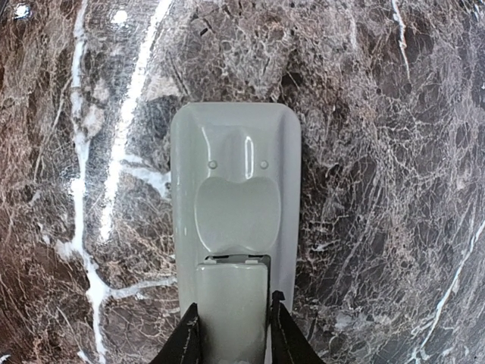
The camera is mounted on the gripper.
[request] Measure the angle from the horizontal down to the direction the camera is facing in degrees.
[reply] 82°
